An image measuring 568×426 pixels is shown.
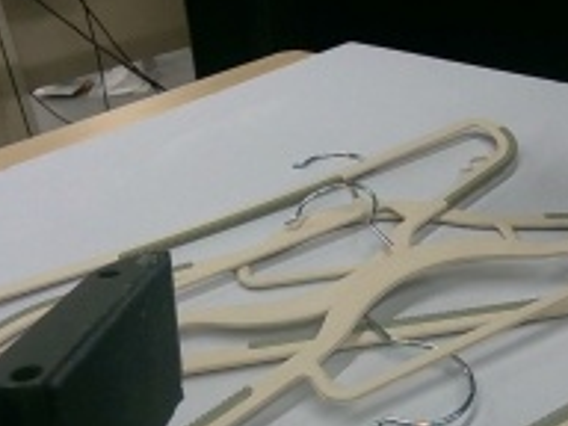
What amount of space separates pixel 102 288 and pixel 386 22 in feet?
4.09

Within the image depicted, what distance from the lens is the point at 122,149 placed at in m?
0.51

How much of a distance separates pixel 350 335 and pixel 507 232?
0.12 metres

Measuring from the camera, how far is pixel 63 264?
0.37 m

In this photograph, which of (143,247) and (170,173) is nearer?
(143,247)

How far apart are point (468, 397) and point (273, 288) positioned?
0.397ft

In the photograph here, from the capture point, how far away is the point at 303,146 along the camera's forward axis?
0.49 m

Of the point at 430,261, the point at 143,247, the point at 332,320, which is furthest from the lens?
the point at 143,247

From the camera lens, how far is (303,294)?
32.9 cm

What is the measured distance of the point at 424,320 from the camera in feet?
0.98

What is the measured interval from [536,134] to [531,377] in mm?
261

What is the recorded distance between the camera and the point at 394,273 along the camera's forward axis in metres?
0.33

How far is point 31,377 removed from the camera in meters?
0.07

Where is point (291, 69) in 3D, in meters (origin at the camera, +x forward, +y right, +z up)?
(0.652, 0.009, 0.142)

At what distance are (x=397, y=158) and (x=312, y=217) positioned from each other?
0.319 ft

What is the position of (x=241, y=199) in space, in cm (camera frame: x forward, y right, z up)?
(42.3, -2.6, 0.8)

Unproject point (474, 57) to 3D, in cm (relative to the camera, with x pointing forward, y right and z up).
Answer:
(111.1, 33.7, 27.4)

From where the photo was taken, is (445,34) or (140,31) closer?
(445,34)

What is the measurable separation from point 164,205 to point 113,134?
14.0cm

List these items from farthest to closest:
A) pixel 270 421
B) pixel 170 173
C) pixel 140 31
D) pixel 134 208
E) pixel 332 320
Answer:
pixel 140 31
pixel 170 173
pixel 134 208
pixel 332 320
pixel 270 421

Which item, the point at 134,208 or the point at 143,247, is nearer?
the point at 143,247

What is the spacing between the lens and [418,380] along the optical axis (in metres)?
0.27

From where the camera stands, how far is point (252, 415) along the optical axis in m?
0.26
